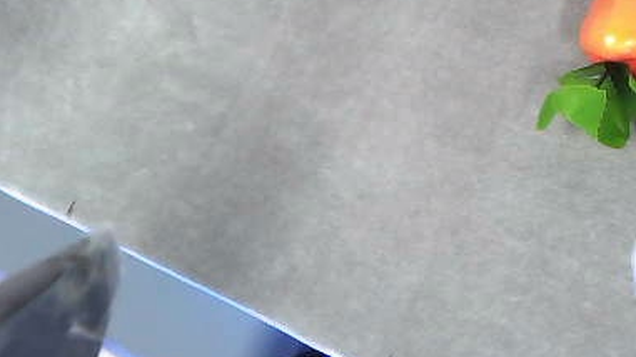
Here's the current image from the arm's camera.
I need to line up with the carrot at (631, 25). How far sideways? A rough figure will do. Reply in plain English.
0.11m right, more or less.

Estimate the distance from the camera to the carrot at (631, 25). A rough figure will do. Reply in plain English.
About 0.33m from the camera.

